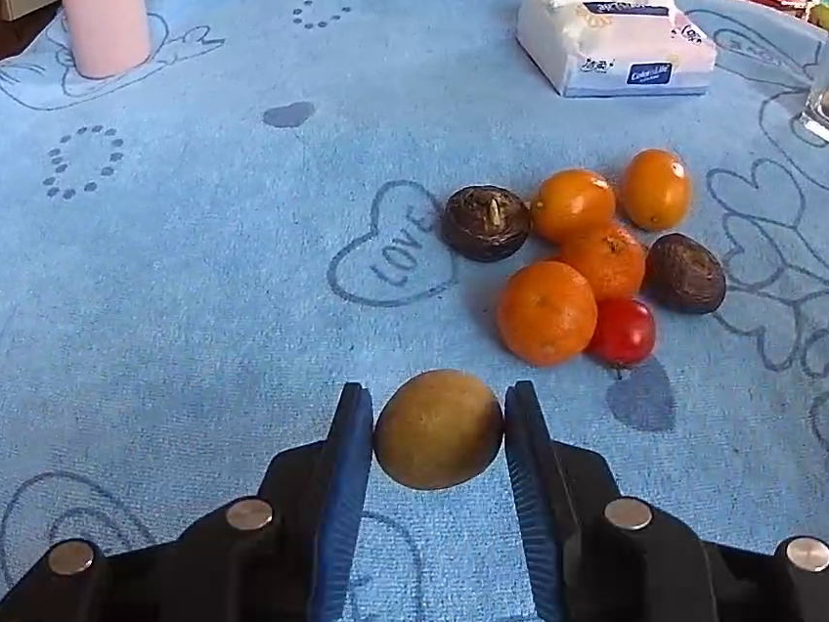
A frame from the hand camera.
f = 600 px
Prompt: Which is horizontally closer to the right edge of the image, the brown-green fruit seen at (441, 428) or the tissue pack?
Response: the tissue pack

Prompt: Which of the brown-green fruit seen at (441, 428) or the tissue pack does not have the other one to its right, from the camera's view?
Response: the tissue pack

Prompt: Looking at a transparency of this image from its reverse side, is the blue cloth seen at (71, 304) to the left or right?
Response: right

Prompt: Moving straight at a fixed speed, which of the brown fruit seen at (484, 216) or the brown-green fruit seen at (441, 428) would take the camera fewer seconds to touch?
Response: the brown-green fruit

Prompt: When rendering a z-buffer whose values increase with distance from the camera, which has the smaller value, the brown-green fruit seen at (441, 428) or the tissue pack?
Response: the brown-green fruit

